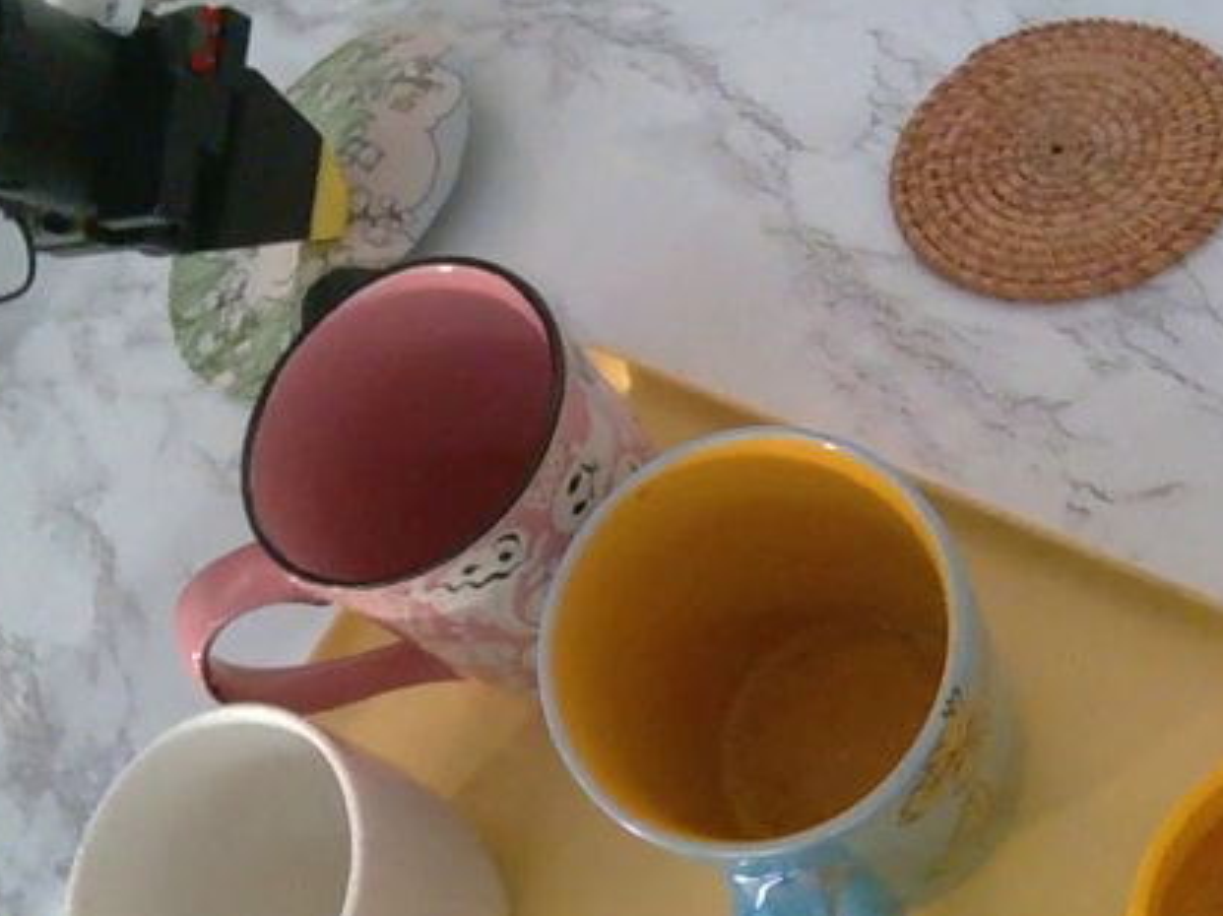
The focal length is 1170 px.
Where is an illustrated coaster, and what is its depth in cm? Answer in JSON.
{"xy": [391, 107], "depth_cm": 46.2}
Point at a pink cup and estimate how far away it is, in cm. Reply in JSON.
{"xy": [435, 438], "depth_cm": 31.3}
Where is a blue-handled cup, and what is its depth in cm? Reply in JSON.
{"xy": [778, 704], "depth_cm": 32.4}
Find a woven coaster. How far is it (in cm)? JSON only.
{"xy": [1079, 152], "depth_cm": 36.2}
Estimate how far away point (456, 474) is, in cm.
31.9
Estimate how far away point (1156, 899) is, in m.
0.198
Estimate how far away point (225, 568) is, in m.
0.280
